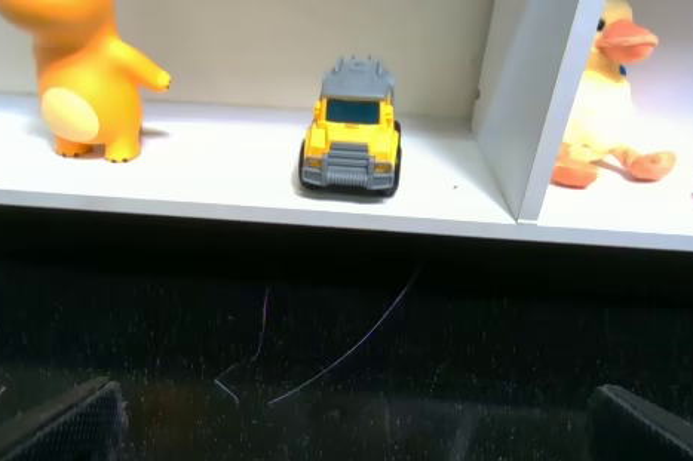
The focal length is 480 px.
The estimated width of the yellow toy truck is 54 millimetres.
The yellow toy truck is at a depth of 285 millimetres.
